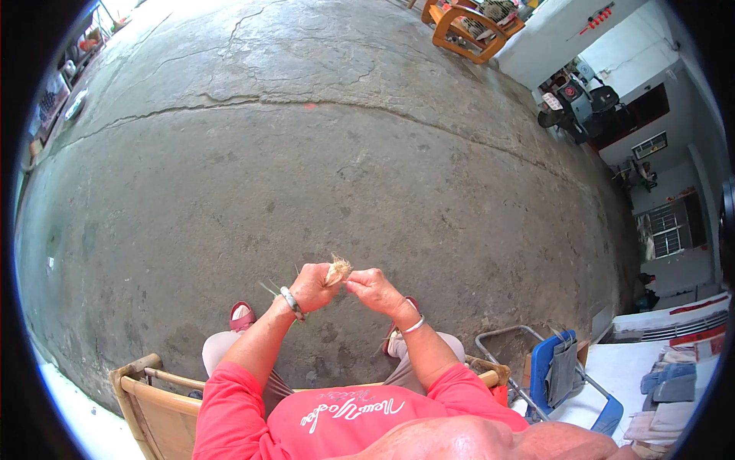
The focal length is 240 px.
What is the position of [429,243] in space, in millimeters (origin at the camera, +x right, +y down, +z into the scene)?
(228, 38, 1030)

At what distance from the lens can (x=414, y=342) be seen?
1.327 feet

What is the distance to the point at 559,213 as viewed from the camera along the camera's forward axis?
4.996 ft

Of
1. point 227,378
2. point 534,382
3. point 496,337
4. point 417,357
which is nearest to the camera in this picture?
point 227,378

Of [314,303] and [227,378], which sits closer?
[227,378]

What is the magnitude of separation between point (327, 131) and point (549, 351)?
4.390ft

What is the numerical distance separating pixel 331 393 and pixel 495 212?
122.9cm

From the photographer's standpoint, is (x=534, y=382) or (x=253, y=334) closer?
(x=253, y=334)

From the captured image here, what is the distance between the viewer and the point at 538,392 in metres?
0.59

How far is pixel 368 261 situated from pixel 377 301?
1.667 feet

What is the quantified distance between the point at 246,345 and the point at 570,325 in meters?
2.12

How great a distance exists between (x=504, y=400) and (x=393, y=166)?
3.530 feet

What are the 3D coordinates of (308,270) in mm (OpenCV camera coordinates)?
(-123, 63, 405)

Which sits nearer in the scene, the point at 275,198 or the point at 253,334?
the point at 253,334

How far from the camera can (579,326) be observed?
1.39 m

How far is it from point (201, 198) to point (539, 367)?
1469 mm

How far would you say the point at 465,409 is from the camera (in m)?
0.25

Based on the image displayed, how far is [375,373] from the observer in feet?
2.71

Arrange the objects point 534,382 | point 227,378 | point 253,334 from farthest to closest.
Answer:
point 534,382 > point 253,334 > point 227,378

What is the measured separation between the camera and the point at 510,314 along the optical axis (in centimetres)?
109.7

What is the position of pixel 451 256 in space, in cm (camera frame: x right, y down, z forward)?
(33.8, 10.0, 104.3)

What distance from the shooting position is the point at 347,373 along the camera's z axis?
0.79 meters

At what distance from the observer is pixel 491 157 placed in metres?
1.33
